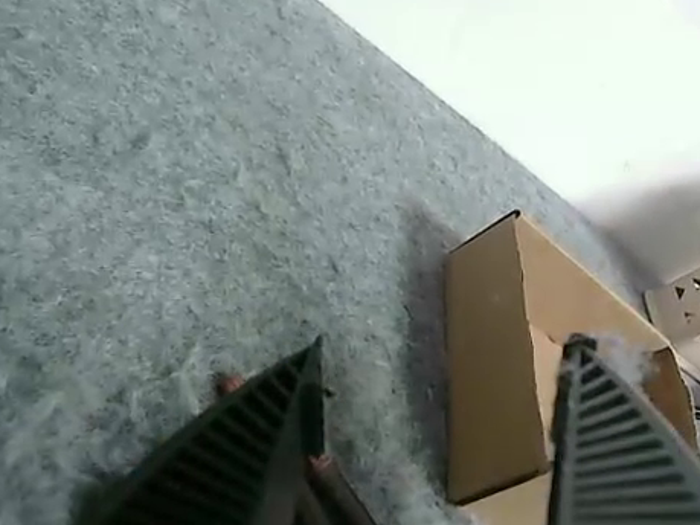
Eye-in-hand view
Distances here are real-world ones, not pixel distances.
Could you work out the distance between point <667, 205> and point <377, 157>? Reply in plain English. It's about 13.9 inches.
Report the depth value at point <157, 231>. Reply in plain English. Around 9.7 inches.
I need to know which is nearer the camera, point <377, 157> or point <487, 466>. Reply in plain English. Looks like point <487, 466>.
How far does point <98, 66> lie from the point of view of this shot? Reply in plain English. Estimated at 10.6 inches.
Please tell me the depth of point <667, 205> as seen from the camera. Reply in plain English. I'd estimate 24.3 inches.
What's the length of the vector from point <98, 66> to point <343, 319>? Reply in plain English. Roughly 5.5 inches.
